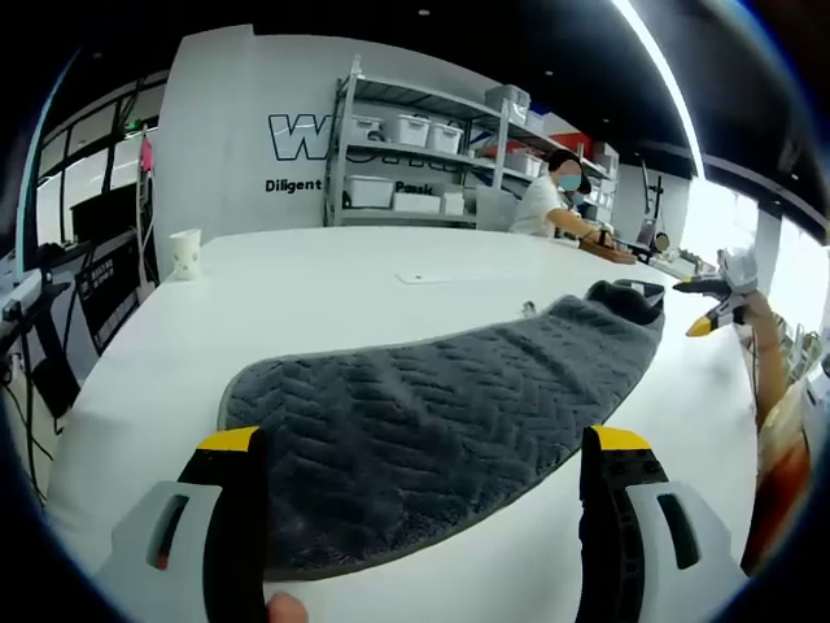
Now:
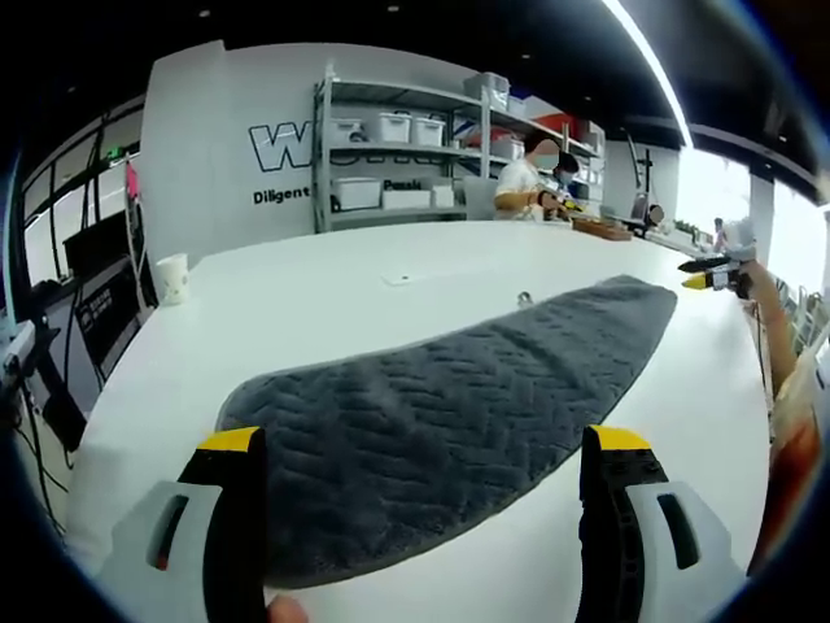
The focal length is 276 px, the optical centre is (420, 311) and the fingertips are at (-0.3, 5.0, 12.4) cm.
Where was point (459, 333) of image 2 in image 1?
[467, 334]
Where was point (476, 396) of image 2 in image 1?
[486, 394]
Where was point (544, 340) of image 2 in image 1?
[547, 347]
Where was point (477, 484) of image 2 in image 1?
[490, 477]
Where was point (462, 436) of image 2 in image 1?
[474, 431]
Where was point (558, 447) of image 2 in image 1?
[563, 445]
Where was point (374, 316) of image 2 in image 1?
[385, 311]
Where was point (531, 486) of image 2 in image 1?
[537, 481]
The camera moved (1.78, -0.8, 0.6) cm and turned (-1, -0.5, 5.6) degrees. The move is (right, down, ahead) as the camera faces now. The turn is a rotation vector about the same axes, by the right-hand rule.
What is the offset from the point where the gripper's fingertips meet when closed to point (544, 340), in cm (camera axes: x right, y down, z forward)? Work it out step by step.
Same point in image 1: (547, 347)
Lens distortion: too large to triangulate
Estimated depth ~ 26.9 cm
Right of the camera ~ 13.0 cm
Down from the camera ~ 3.1 cm
From the fingertips = (right, down, depth) - fingertips = (13.0, 3.1, 26.9) - (-0.3, 5.0, 12.4) = (13.3, -1.9, 14.5) cm
Is that point where the fingertips would close? no
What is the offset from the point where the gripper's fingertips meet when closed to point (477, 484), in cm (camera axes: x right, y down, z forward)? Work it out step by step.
Same point in image 1: (490, 477)
Lens distortion: too large to triangulate
Estimated depth ~ 13.2 cm
Right of the camera ~ 3.3 cm
Down from the camera ~ 9.9 cm
From the fingertips = (right, down, depth) - fingertips = (3.3, 9.9, 13.2) - (-0.3, 5.0, 12.4) = (3.6, 4.9, 0.8) cm
Is that point where the fingertips would close? no
